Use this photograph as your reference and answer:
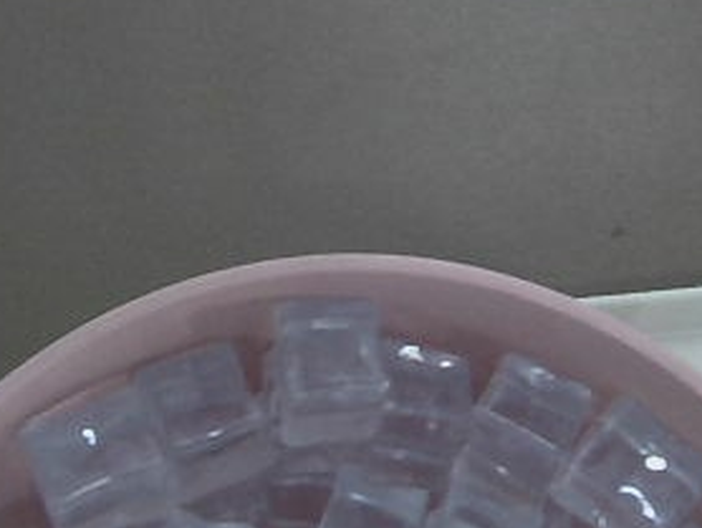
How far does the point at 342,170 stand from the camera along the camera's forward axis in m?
0.335

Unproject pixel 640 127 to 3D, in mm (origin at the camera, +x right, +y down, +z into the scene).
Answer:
(83, -39, 331)

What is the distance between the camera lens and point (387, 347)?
234 millimetres

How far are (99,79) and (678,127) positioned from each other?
16.9 cm

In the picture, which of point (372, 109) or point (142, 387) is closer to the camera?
point (142, 387)

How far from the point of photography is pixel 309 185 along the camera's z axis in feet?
1.095

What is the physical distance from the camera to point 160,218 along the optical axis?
335mm

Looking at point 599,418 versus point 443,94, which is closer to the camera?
point 599,418

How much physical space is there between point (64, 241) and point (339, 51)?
0.097 m

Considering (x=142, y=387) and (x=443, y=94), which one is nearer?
(x=142, y=387)

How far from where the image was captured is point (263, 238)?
1.085ft

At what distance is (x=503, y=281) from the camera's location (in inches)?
8.60

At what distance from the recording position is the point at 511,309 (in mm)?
221

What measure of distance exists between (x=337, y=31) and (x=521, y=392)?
15.0 cm

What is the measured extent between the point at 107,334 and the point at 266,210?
117mm

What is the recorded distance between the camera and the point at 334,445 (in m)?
0.243

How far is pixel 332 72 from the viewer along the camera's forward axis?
343 mm

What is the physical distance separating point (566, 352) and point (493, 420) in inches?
0.93

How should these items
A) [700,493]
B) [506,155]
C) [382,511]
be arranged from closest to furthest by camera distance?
1. [700,493]
2. [382,511]
3. [506,155]

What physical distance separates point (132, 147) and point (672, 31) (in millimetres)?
161

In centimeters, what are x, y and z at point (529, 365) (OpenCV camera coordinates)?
(3.6, 2.0, 23.5)

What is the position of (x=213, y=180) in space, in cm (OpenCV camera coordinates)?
(-4.0, -2.4, 33.6)

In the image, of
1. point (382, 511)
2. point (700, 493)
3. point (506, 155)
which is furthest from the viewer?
point (506, 155)
